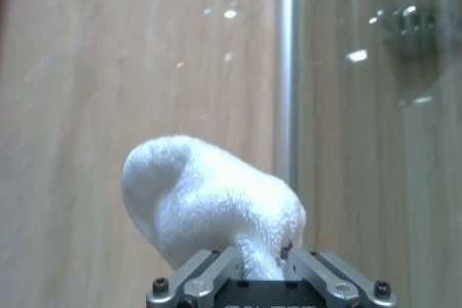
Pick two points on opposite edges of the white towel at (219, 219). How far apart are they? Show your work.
Actual size ≈ 11.0 cm
Endpoints: (124, 170), (280, 251)
Size in pixels = √((280 − 124)² + (251 − 170)²) = 176 px
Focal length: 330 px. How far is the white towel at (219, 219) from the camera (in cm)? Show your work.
Distance from the camera = focal length × actual size / size in pixels = 330 × 11.0 / 176 = 20.6 cm
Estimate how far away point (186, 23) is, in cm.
56.0
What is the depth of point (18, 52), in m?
0.378
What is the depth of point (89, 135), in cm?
42.6
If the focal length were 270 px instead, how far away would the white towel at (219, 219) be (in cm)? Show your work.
Distance from the camera = focal length × actual size / size in pixels = 270 × 11.0 / 176 = 16.9 cm
